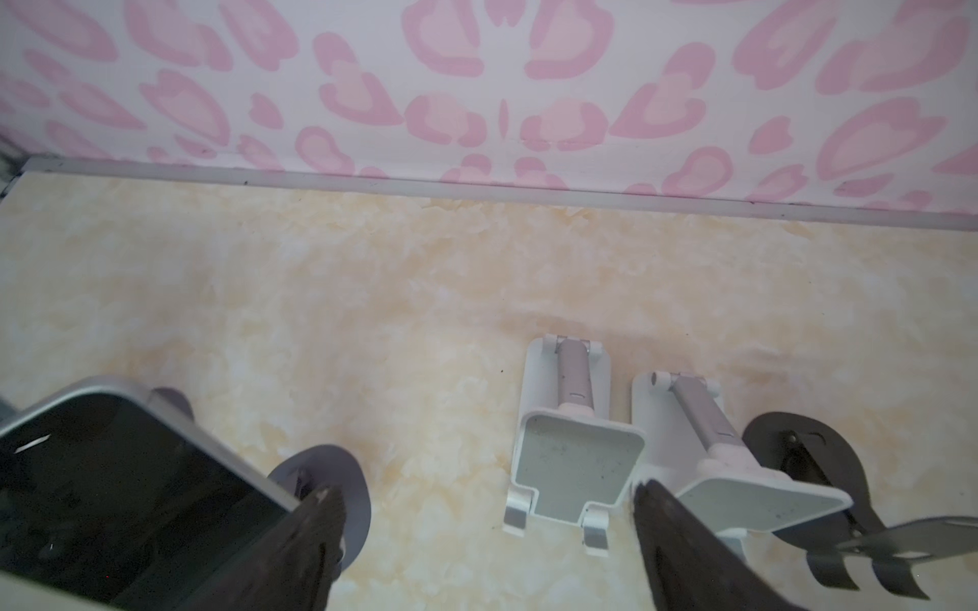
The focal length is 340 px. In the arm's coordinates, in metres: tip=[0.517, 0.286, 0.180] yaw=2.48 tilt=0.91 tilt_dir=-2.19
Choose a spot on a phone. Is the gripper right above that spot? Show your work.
Phone: pixel (134, 505)
Where the gripper would land: (498, 491)
Offset right in the image ≈ -0.134 m
Offset up in the image ≈ -0.004 m
Image right, in the arm's axes = (cos(yaw), sin(yaw)) = (cos(2.48), sin(2.48)) = (-0.789, 0.614)
Image up, in the arm's axes = (-sin(yaw), cos(yaw)) = (-0.614, -0.789)
Move = offset right × image right + offset up × image up = -0.134 × (-0.789, 0.614) + (-0.004) × (-0.614, -0.789) = (0.108, -0.079) m
New position = tip + move = (0.517, 0.286) + (0.108, -0.079) = (0.625, 0.207) m
Length of the move = √(0.108² + (-0.079)²) = 0.134 m
Lined up (within 0.02 m)? 0.134 ≥ 0.02, so no
